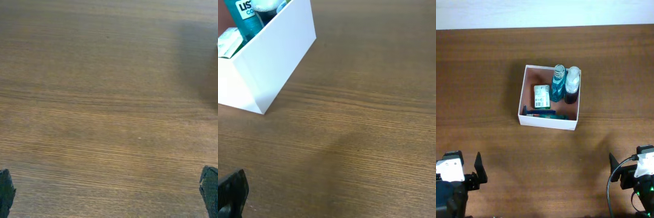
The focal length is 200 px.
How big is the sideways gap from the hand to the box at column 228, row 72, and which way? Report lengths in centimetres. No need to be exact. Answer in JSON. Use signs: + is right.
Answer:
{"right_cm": -13}
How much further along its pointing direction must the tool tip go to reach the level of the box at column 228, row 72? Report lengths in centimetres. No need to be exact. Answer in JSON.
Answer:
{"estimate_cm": 14}
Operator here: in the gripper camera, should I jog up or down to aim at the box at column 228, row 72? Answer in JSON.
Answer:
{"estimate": "up"}
